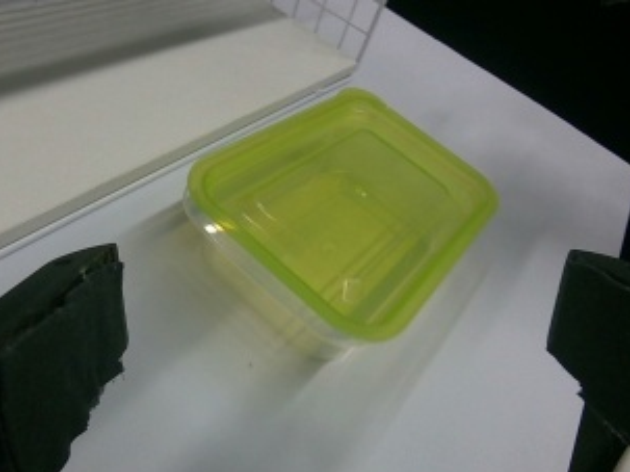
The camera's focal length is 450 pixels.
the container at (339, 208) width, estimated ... 11 centimeters
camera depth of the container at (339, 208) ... 28 centimeters
